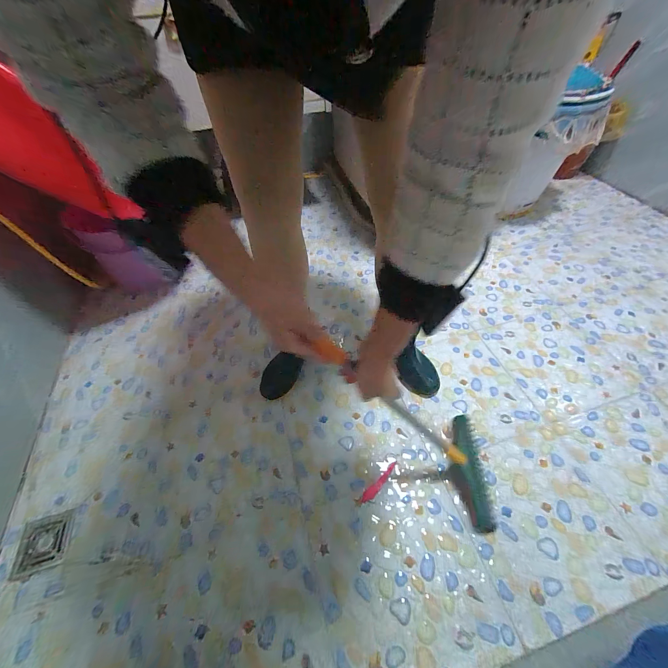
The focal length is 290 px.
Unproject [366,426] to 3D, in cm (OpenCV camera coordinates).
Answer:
(8.0, 23.1, 72.9)

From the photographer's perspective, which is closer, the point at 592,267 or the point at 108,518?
the point at 108,518

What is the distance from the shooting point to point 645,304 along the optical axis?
0.913 m

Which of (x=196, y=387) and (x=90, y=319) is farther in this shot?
(x=90, y=319)

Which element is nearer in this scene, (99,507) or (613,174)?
(99,507)

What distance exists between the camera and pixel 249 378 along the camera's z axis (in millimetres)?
829

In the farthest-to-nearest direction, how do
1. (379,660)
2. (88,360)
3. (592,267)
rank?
1. (592,267)
2. (88,360)
3. (379,660)

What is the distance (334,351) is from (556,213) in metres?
1.183

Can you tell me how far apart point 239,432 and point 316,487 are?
231 mm

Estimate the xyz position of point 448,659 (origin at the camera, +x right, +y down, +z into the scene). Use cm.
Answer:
(18.7, 53.1, 48.0)

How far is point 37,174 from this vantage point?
675 millimetres

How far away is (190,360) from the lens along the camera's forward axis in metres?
0.864

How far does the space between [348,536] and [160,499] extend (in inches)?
16.58

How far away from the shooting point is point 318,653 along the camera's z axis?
49.7 centimetres

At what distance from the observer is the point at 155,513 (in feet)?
2.080

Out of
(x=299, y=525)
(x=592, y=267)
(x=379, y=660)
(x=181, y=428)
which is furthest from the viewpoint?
(x=592, y=267)

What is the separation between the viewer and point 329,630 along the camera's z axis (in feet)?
1.689

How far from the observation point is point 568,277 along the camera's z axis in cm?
101.1

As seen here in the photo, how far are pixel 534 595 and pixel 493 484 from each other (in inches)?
7.04

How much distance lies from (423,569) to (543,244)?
3.974 feet

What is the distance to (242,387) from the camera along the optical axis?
2.676ft

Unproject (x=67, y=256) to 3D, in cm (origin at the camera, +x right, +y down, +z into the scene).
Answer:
(-75.1, -21.9, 82.8)

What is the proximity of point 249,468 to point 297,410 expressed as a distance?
0.559 feet
